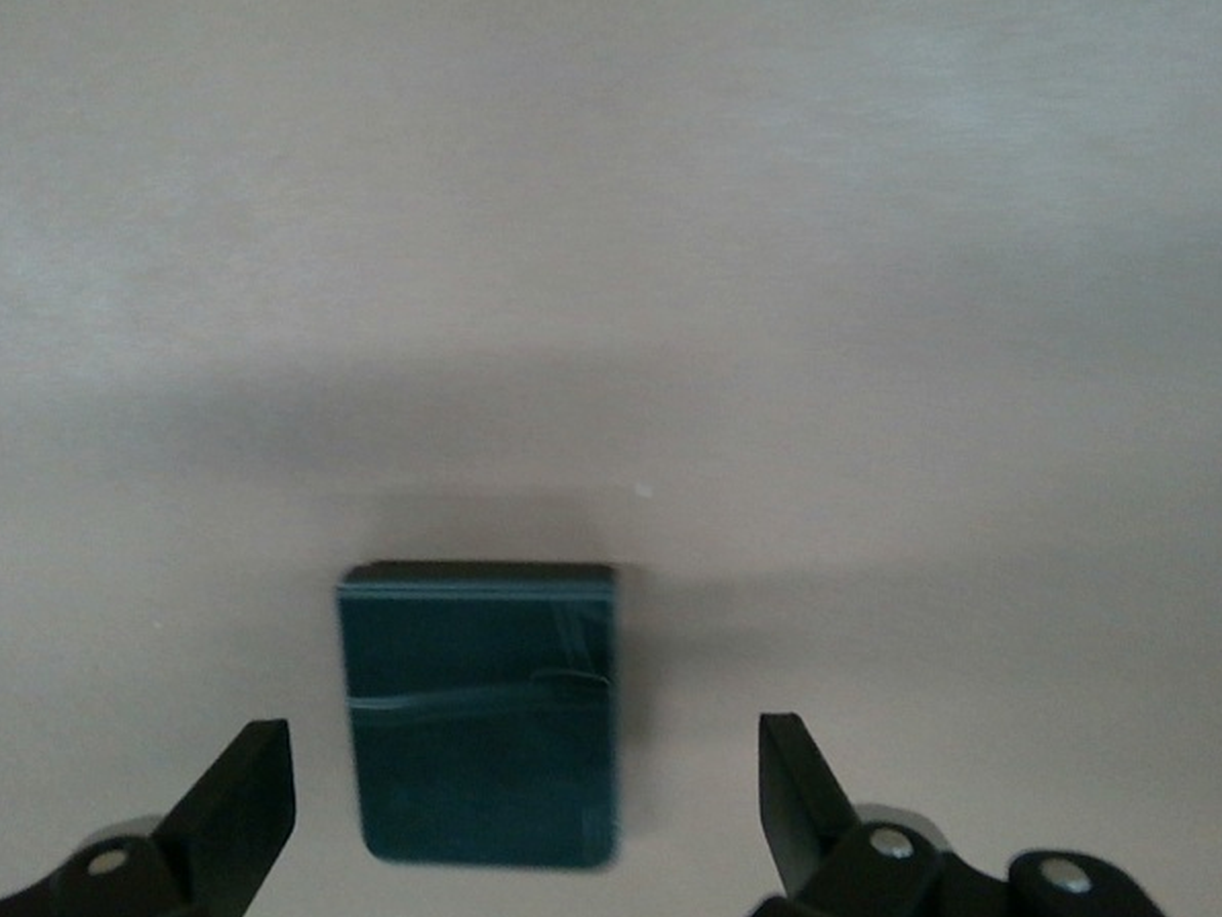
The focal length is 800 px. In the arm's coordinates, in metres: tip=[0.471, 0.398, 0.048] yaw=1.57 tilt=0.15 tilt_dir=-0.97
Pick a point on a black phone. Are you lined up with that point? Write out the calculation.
Black phone: at (482, 716)
Where the gripper would land: (550, 656)
Error right in the picture ≈ -0.018 m
Error up in the picture ≈ -0.017 m
Picture right, in the arm's axes = (cos(yaw), sin(yaw)) = (cos(1.57), sin(1.57)) = (0.001, 1.000)
Picture up, in the arm's axes = (-sin(yaw), cos(yaw)) = (-1.000, 0.001)
Move = error right · picture right + error up · picture up = -0.018 · (0.001, 1.000) + (-0.017) · (-1.000, 0.001) = (0.017, -0.018) m
New position = tip + move = (0.471, 0.398) + (0.017, -0.018) = (0.488, 0.380) m
Length of the move = √(0.017² + (-0.018)²) = 0.025 m
Lined up (within 0.02 m)? 0.025 ≥ 0.02, so no
